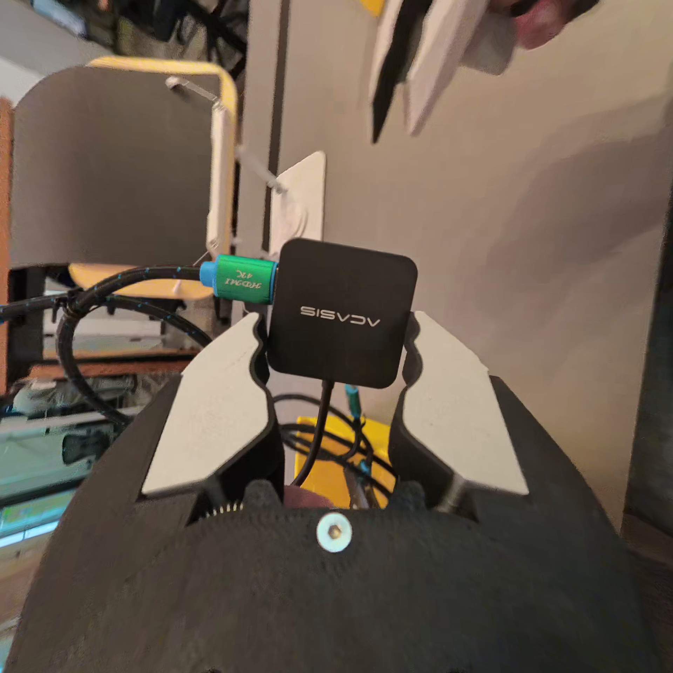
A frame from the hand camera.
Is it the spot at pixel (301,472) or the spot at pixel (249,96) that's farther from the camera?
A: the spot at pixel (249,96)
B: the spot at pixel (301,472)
A: the spot at pixel (249,96)
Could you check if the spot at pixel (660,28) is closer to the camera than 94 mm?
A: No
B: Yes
A: No
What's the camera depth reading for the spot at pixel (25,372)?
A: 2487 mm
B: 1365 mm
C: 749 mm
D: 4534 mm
B: 1365 mm
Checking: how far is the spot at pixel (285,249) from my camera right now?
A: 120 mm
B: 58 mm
A: 120 mm
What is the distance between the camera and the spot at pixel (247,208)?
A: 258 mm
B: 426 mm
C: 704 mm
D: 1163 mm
C: 704 mm
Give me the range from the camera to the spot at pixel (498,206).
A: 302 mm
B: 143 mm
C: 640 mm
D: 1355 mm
A: 302 mm
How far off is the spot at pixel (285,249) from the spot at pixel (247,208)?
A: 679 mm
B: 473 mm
A: 679 mm
